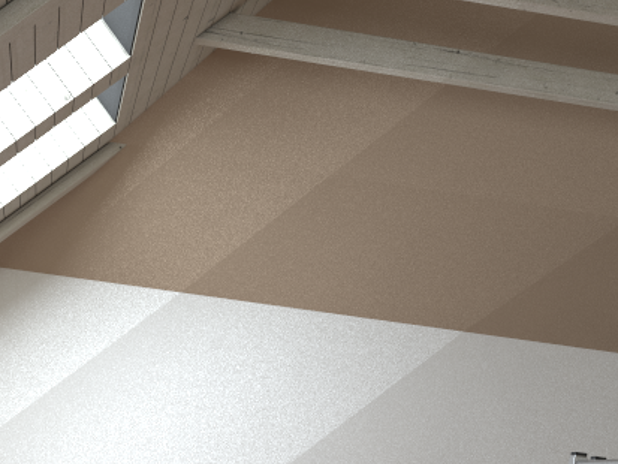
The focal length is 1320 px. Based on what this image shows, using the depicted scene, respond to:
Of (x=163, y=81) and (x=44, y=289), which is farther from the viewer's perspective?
(x=44, y=289)

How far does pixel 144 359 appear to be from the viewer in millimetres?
4500

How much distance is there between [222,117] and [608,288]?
147cm

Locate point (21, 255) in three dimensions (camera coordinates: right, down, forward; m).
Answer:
(-0.96, 0.07, 4.45)

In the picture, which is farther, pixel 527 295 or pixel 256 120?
pixel 527 295

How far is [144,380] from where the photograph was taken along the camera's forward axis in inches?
177

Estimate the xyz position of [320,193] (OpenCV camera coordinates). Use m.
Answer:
(0.04, -0.12, 4.46)

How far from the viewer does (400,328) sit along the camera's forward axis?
4.70 m

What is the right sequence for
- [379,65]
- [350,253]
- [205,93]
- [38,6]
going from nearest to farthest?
[38,6] → [379,65] → [205,93] → [350,253]

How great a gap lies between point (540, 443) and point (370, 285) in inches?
33.1

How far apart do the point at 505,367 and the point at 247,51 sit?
1541 millimetres

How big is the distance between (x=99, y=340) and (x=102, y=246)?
317 millimetres

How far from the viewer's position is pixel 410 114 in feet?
14.4

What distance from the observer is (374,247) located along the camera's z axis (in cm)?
456

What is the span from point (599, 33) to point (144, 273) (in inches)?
63.0

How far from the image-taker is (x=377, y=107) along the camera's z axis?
435 cm

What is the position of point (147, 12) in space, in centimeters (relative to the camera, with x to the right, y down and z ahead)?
(-38, -50, 325)

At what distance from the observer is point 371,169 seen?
4.44m

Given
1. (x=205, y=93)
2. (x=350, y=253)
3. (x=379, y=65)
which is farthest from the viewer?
(x=350, y=253)

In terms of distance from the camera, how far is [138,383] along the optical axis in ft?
14.7

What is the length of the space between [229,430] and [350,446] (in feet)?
1.42

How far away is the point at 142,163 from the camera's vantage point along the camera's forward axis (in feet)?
14.3
